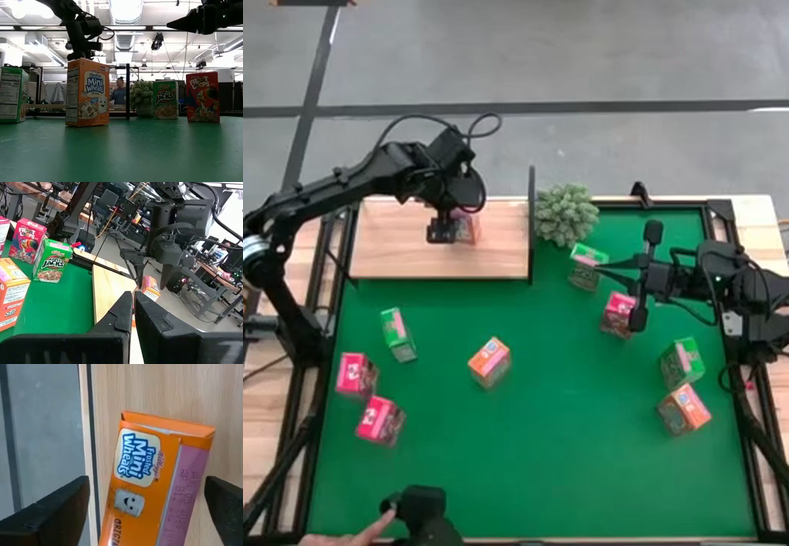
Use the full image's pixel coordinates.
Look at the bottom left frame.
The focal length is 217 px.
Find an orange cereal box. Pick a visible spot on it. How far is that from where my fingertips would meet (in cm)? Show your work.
Where the fingertips would meet: pixel (148, 485), depth ≈ 11.0 cm
Orange cereal box: pixel (156, 492), depth ≈ 8.8 cm
Ahead = object depth − fingertip depth = 8.8 − 11.0 = -2.2 cm
Right of the fingertips ≈ 0.2 cm
Down from the fingertips ≈ 0.0 cm
Total distance = √(ahead² + right² + down²) = √((-2.2)² + 0.2² + 0.0²) = 2.2 cm
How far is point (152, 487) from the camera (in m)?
0.089
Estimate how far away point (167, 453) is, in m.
0.086
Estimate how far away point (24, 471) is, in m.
1.382
